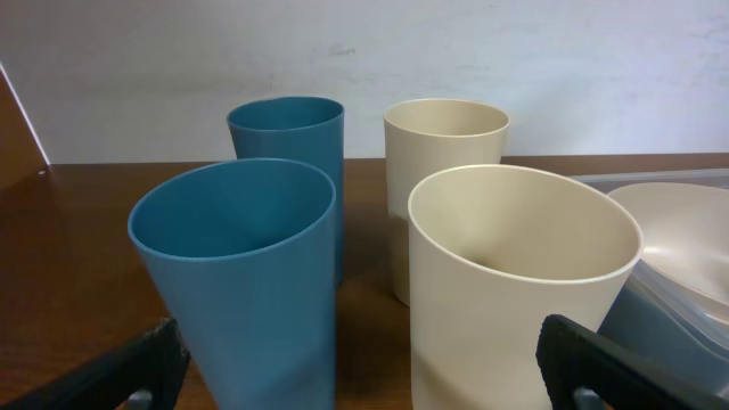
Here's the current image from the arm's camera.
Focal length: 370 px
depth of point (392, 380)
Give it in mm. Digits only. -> 269
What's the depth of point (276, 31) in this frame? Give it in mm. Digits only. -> 532
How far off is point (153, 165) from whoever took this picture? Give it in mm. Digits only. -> 624
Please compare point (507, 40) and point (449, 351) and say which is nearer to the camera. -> point (449, 351)
